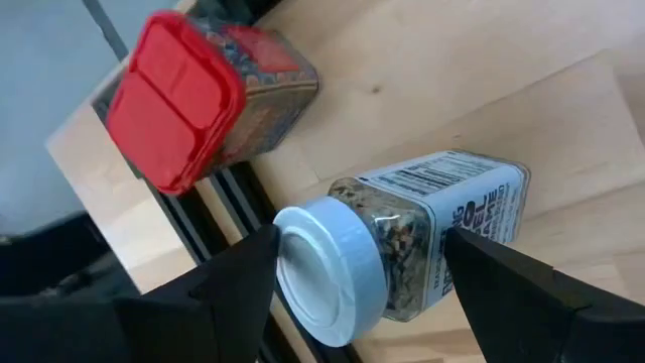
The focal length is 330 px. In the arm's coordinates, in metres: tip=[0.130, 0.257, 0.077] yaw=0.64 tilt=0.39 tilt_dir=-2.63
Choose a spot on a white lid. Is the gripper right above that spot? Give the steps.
White lid: at (341, 270)
Where the gripper would land: (355, 241)
Error right in the picture ~ 0.003 m
Error up in the picture ~ 0.002 m
Picture right, in the arm's axes = (cos(yaw), sin(yaw)) = (cos(0.64), sin(0.64)) = (0.802, 0.597)
Picture up, in the arm's axes = (-sin(yaw), cos(yaw)) = (-0.597, 0.802)
Move = error right * picture right + error up * picture up = 0.003 * (0.802, 0.597) + 0.002 * (-0.597, 0.802) = (0.001, 0.003) m
Goal = tip + move = (0.130, 0.257) + (0.001, 0.003) = (0.131, 0.260) m
Length of the move = sqrt(0.001**2 + 0.003**2) = 0.003 m
Lined up (within 0.02 m)? 0.003 < 0.02, so yes
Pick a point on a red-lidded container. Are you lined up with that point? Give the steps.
Red-lidded container: at (202, 96)
Where the gripper would land: (355, 241)
Error right in the picture ~ -0.058 m
Error up in the picture ~ 0.046 m
Picture right, in the arm's axes = (cos(yaw), sin(yaw)) = (cos(0.64), sin(0.64)) = (0.802, 0.597)
Picture up, in the arm's axes = (-sin(yaw), cos(yaw)) = (-0.597, 0.802)
Move = error right * picture right + error up * picture up = -0.058 * (0.802, 0.597) + 0.046 * (-0.597, 0.802) = (-0.074, 0.002) m
Goal = tip + move = (0.130, 0.257) + (-0.074, 0.002) = (0.056, 0.259) m
Length of the move = sqrt((-0.074)**2 + 0.002**2) = 0.074 m
Lined up (within 0.02 m)? 0.074 >= 0.02, so no
